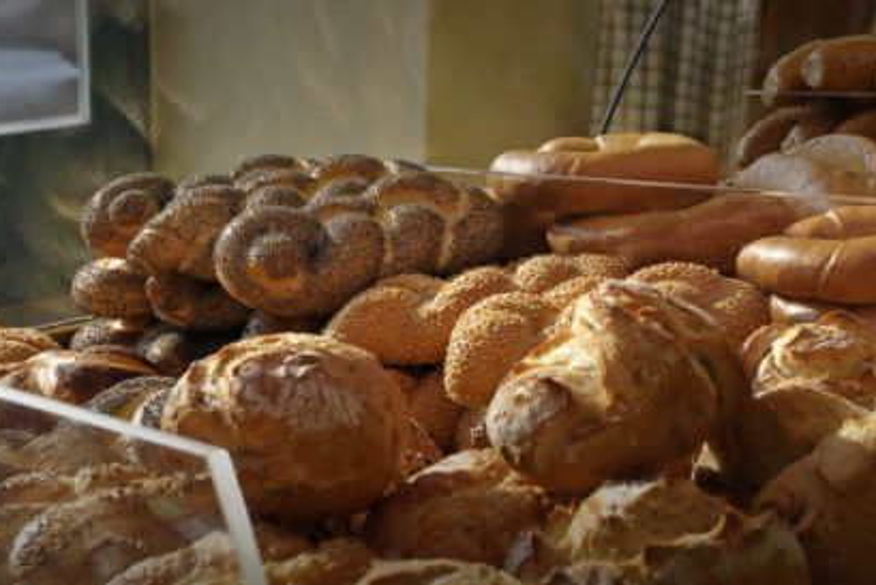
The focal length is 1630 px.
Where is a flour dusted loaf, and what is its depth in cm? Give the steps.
Location: (296, 423)
Opposite edges: (176, 384), (399, 457)
Span in pixels = sqrt((399 - 176)^2 + (457 - 384)^2) = 235 px
Physical span: about 10.5 cm
Distance from the camera = focal length * physical span / span in pixels = 1630 * 10.5 / 235 = 72.8 cm
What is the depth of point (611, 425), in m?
0.73
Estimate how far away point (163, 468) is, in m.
0.62
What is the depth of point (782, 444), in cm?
77.7
